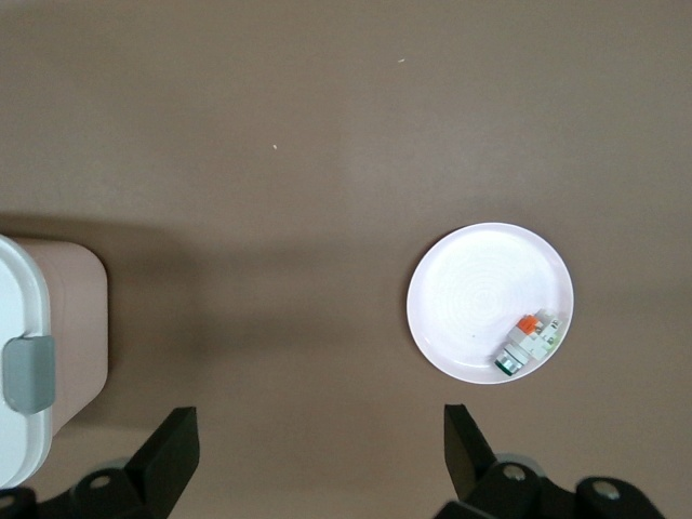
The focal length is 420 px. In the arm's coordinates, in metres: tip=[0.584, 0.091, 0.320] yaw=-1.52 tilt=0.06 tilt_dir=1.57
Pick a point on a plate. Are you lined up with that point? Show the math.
Plate: at (489, 275)
Where the gripper would land: (353, 280)
Offset right in the image ≈ 0.156 m
Offset up in the image ≈ 0.006 m
Image right, in the arm's axes = (cos(yaw), sin(yaw)) = (cos(-1.52), sin(-1.52)) = (0.051, -0.999)
Image up, in the arm's axes = (-sin(yaw), cos(yaw)) = (0.999, 0.051)
Move = offset right · image right + offset up · image up = 0.156 · (0.051, -0.999) + 0.006 · (0.999, 0.051) = (0.014, -0.156) m
New position = tip + move = (0.584, 0.091) + (0.014, -0.156) = (0.598, -0.065) m
Length of the move = √(0.014² + (-0.156)²) = 0.157 m
Lined up (within 0.02 m)? 0.157 ≥ 0.02, so no
